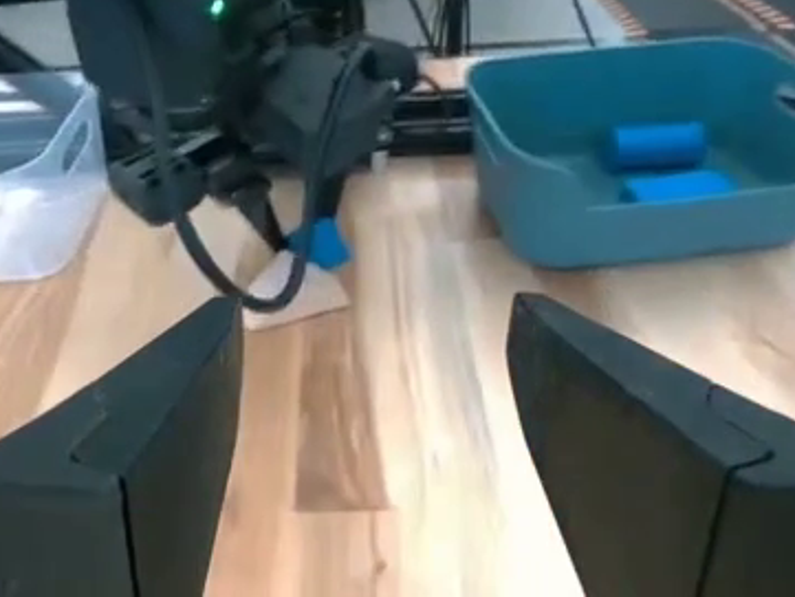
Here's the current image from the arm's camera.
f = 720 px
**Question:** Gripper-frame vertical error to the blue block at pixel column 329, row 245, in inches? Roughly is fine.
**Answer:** It's 5 in down.

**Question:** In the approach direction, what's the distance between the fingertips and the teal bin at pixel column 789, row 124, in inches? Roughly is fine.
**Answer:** Approximately 13 in.

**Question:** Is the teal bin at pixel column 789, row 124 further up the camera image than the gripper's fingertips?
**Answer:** Yes.

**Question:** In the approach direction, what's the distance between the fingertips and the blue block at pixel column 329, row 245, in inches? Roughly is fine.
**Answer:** Approximately 12 in.

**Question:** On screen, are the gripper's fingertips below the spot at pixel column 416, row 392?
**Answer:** No.

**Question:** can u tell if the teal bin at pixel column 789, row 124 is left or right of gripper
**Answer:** Right, that's it.

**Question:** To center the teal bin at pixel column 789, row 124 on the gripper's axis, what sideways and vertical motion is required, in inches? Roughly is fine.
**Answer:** You'd move 11 in right and 2 in down.

